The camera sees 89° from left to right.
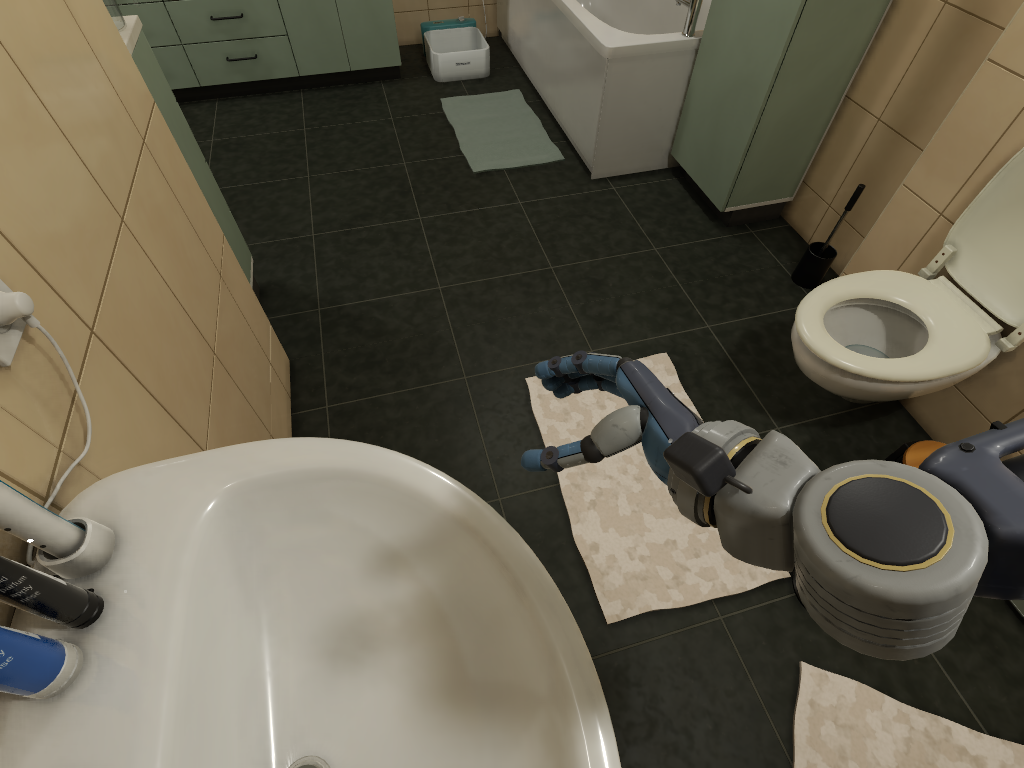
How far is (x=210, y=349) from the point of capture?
1083 millimetres

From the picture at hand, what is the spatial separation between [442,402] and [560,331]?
497 mm

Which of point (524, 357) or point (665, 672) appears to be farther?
point (524, 357)

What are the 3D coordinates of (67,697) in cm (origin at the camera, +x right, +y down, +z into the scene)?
(-36.9, 26.0, 43.3)

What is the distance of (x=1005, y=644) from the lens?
1.25 meters

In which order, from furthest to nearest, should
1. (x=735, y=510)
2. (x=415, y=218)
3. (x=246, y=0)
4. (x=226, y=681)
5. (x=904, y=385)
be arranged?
(x=246, y=0) > (x=415, y=218) > (x=904, y=385) > (x=226, y=681) > (x=735, y=510)

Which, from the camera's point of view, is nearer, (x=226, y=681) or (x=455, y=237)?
(x=226, y=681)

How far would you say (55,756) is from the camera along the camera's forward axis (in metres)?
0.41

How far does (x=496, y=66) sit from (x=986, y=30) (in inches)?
94.16

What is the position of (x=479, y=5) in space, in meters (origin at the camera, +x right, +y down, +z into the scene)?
(-0.201, -2.340, 3.224)

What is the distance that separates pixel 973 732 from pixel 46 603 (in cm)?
165.3

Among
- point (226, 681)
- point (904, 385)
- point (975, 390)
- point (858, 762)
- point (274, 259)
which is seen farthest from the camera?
point (274, 259)

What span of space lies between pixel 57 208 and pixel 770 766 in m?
1.59

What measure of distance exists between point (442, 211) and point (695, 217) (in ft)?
3.57

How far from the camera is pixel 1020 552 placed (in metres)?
0.22

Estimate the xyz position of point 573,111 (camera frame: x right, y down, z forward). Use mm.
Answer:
(285, -1263, 2418)

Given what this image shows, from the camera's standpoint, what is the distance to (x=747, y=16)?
1754 mm

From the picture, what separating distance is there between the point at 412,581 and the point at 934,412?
169.8 centimetres

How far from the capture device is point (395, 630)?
1.860ft

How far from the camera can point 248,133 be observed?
2620 millimetres

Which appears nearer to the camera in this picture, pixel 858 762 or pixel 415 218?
pixel 858 762

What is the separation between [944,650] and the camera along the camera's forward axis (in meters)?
1.24

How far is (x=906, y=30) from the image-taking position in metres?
1.59
